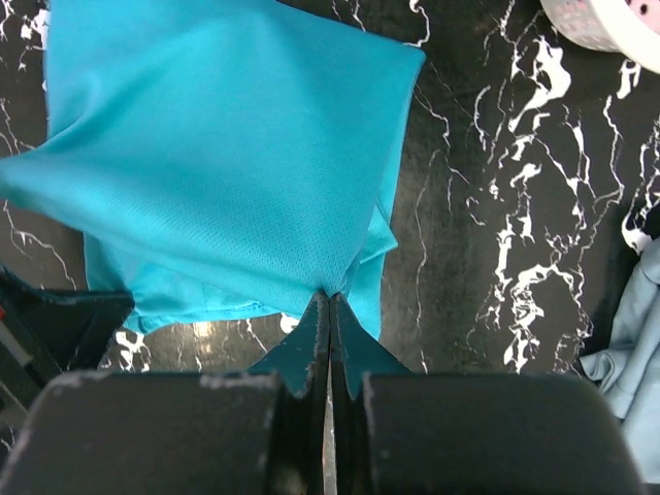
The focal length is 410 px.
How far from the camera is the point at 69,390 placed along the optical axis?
3.4cm

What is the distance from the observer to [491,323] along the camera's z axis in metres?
0.312

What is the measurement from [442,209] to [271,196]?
15.8cm

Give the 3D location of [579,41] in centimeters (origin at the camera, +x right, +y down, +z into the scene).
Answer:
(14.9, -12.8, 24.2)

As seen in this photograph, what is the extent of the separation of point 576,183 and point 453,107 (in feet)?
0.344

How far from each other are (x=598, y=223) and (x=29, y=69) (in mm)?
395

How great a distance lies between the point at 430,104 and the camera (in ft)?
0.861

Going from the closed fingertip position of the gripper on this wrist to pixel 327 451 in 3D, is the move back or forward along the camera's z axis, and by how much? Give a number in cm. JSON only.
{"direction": "back", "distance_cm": 6.5}

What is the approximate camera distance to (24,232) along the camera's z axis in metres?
0.279

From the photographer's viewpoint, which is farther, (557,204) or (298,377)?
(557,204)

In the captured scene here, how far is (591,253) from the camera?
29.7 cm

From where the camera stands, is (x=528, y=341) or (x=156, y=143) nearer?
(x=156, y=143)

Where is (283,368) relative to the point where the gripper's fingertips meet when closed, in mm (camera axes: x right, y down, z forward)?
(-9, 4, -67)

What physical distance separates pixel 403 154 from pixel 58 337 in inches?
9.20

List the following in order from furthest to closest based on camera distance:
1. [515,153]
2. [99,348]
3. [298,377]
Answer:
1. [515,153]
2. [99,348]
3. [298,377]

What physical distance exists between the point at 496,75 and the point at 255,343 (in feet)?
0.831

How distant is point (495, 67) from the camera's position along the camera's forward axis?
0.257 meters

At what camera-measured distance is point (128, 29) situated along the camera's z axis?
208mm

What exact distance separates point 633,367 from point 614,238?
0.097 m

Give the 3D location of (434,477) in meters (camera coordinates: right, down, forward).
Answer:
(0.007, 0.016, 0.029)

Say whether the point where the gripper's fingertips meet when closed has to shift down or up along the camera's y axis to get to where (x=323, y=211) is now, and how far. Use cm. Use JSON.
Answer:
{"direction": "up", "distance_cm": 3.5}

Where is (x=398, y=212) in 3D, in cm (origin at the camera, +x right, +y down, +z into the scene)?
(4.5, -2.7, 28.4)

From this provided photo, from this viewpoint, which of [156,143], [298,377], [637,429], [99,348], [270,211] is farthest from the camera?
[637,429]

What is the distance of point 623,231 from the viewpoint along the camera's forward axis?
0.293 m

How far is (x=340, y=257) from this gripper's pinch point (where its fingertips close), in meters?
0.018

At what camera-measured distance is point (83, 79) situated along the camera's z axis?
0.203 m
